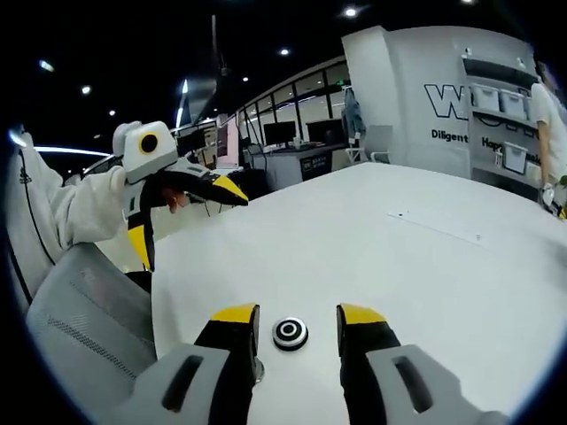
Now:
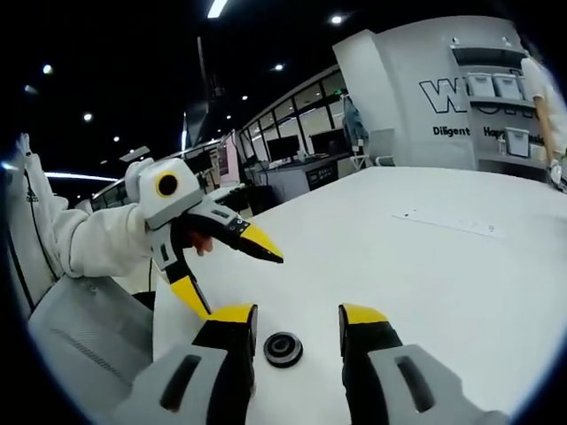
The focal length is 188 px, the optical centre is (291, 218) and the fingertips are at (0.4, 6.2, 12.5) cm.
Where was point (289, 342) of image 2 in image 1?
[296, 326]
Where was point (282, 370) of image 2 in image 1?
[289, 354]
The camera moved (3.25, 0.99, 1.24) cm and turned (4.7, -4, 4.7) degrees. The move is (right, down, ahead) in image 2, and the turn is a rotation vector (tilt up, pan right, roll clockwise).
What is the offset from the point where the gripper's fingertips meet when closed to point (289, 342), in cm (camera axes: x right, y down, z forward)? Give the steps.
Same point in image 1: (296, 326)
Lens distortion: too large to triangulate
Depth ≈ 17.1 cm
Right of the camera ≈ -0.2 cm
Down from the camera ≈ 13.4 cm
Offset = (right, down, depth) − fingertips = (-0.2, 13.4, 17.1) − (0.4, 6.2, 12.5) = (-0.6, 7.2, 4.6) cm
Would the fingertips close on that exact spot? no
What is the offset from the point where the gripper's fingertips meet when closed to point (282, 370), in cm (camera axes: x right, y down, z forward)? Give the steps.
Same point in image 1: (289, 354)
Lens distortion: too large to triangulate
Depth ≈ 15.3 cm
Right of the camera ≈ -0.9 cm
Down from the camera ≈ 16.4 cm
Offset = (right, down, depth) − fingertips = (-0.9, 16.4, 15.3) − (0.4, 6.2, 12.5) = (-1.3, 10.2, 2.8) cm
Would the fingertips close on that exact spot? no
